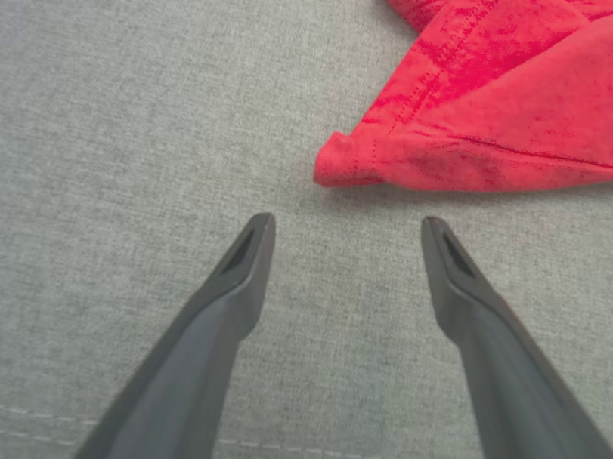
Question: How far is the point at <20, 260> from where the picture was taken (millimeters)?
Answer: 114

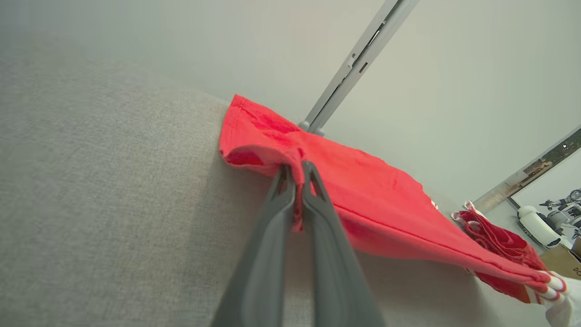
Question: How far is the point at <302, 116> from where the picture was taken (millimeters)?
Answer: 767

